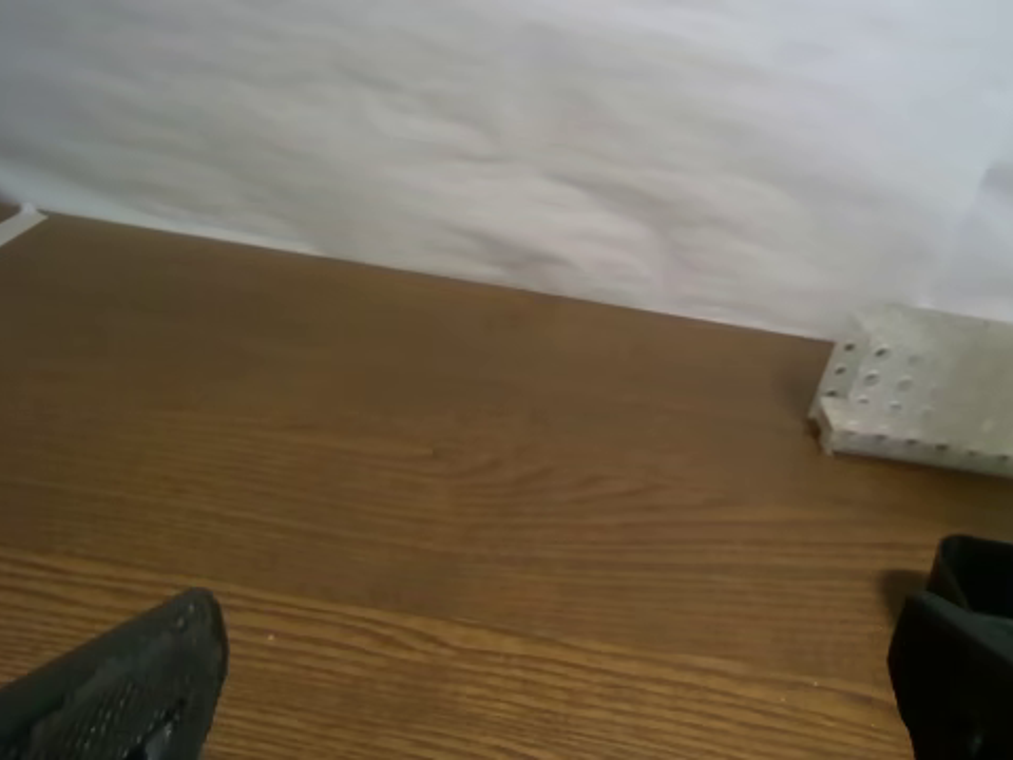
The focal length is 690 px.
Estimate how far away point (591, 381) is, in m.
0.51
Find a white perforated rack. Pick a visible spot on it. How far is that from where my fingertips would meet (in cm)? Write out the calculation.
Where the fingertips would meet: pixel (554, 635), depth ≈ 9.6 cm
White perforated rack: pixel (954, 391), depth ≈ 44.7 cm
Forward = object depth - fingertip depth = 44.7 - 9.6 = 35.1 cm
Right of the fingertips ≈ 26.4 cm
Down from the fingertips ≈ -2.9 cm
Total distance = √(forward² + right² + down²) = √(35.1² + 26.4² + (-2.9)²) = 44.0 cm
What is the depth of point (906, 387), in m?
0.45
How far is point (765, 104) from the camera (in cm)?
53.7
